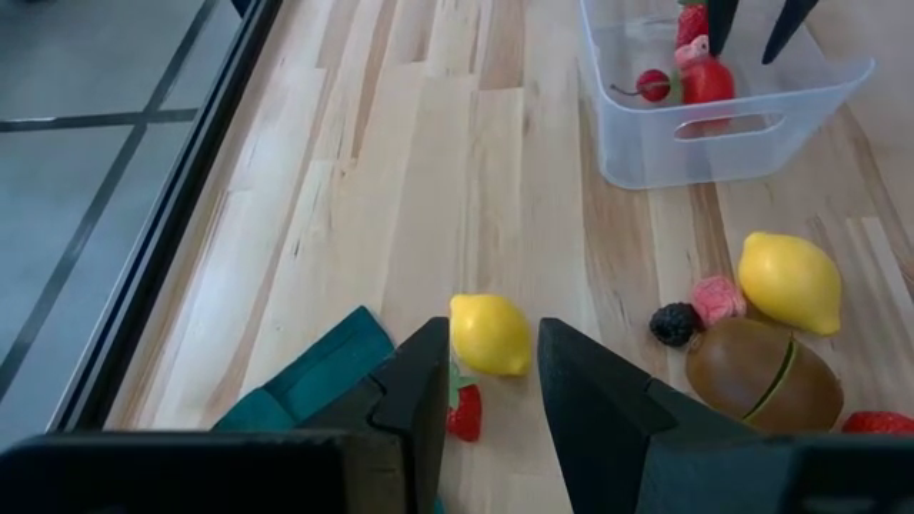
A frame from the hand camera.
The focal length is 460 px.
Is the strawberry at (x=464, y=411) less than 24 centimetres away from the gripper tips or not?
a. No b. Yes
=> b.
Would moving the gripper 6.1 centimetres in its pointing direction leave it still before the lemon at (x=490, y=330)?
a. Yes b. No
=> a.
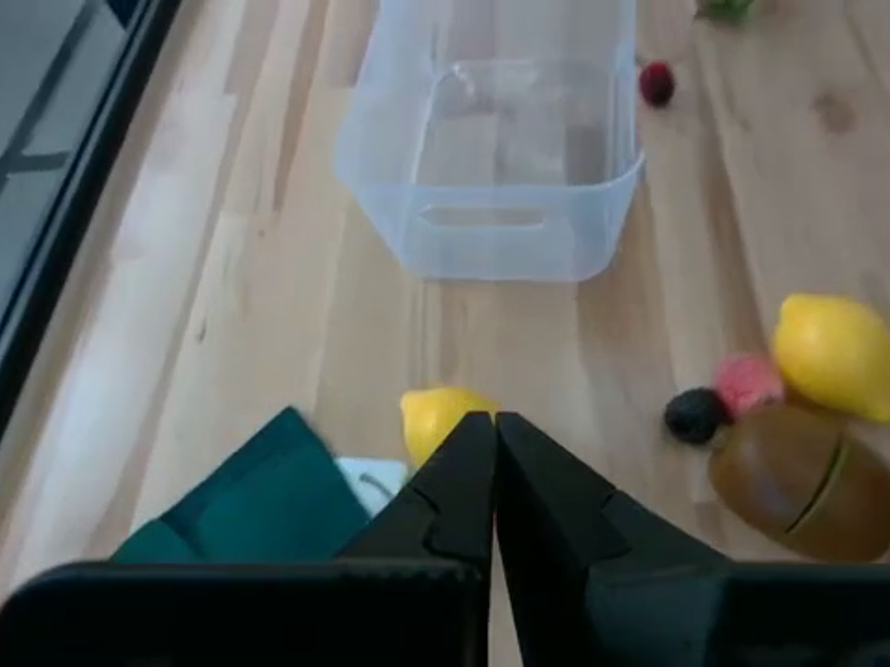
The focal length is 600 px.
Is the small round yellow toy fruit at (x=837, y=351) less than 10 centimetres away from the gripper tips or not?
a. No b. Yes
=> a.
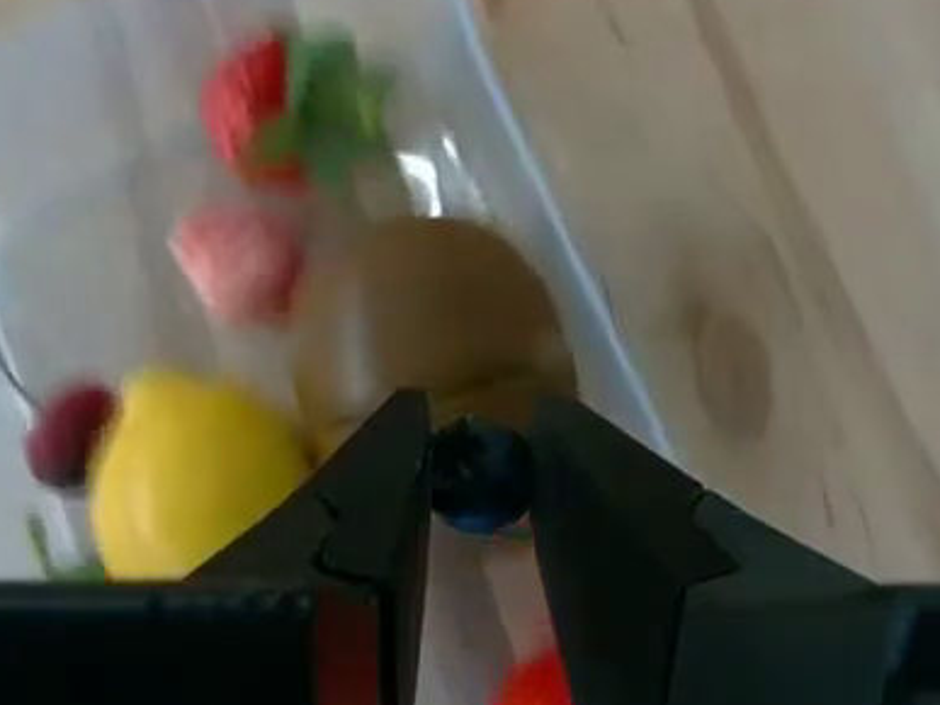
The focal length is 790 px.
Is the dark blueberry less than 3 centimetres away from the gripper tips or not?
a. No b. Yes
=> b.
